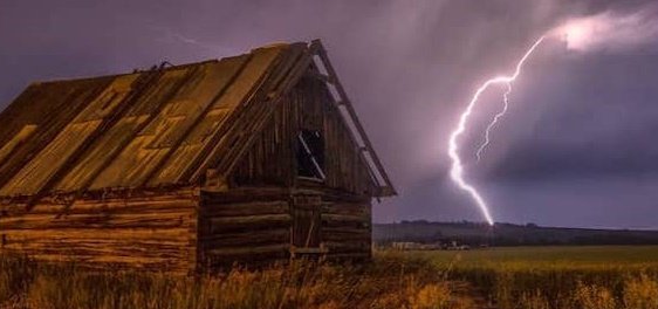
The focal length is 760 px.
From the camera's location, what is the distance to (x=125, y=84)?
20321 mm

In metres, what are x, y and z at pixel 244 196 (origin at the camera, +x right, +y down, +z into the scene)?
(-1.78, 0.87, 15.92)

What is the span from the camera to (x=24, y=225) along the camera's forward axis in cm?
1673

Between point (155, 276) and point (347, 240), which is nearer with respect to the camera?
point (155, 276)

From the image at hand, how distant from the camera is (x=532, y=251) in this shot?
69.1 m

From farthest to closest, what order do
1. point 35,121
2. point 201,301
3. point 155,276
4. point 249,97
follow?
point 35,121, point 249,97, point 155,276, point 201,301

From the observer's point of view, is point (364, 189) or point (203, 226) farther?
point (364, 189)

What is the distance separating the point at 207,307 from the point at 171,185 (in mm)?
4022

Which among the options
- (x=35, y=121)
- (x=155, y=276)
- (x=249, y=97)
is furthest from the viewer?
(x=35, y=121)

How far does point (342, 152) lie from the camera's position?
1971 centimetres

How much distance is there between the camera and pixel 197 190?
48.4ft

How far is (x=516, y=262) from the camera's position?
42704 millimetres

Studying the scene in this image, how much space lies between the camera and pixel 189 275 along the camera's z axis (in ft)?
47.6

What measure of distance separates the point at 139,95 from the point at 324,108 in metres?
4.75

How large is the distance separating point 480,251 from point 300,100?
2275 inches

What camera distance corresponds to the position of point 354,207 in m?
20.0

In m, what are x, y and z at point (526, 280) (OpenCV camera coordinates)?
(6.43, 4.11, 25.02)

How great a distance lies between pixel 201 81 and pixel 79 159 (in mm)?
3607

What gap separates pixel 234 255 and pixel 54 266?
3892mm

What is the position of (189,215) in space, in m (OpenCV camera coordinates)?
(-2.74, 1.20, 14.80)

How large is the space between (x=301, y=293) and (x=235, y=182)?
3.79 metres

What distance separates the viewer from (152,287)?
1256 centimetres

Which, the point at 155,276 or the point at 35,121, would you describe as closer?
the point at 155,276
